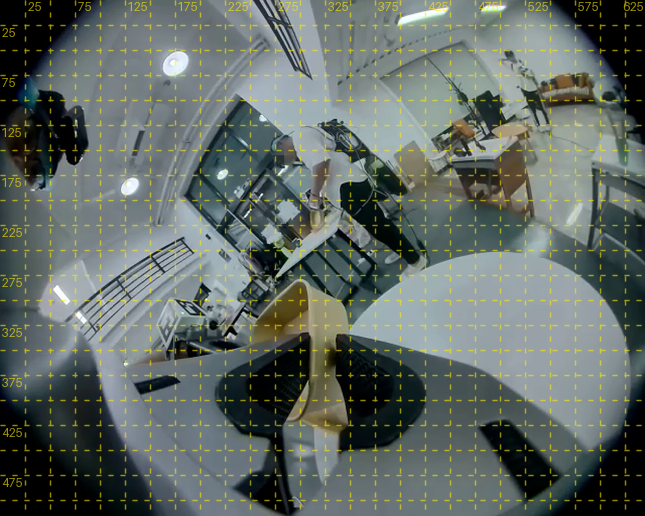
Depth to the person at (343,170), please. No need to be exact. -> approx. 0.9 m
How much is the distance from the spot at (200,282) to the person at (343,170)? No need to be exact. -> approx. 6.3 m
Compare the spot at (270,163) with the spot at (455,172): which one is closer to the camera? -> the spot at (455,172)
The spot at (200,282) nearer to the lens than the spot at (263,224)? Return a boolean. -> false
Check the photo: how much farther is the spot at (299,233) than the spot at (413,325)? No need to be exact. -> approx. 3.8 m
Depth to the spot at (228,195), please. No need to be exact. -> approx. 3.7 m
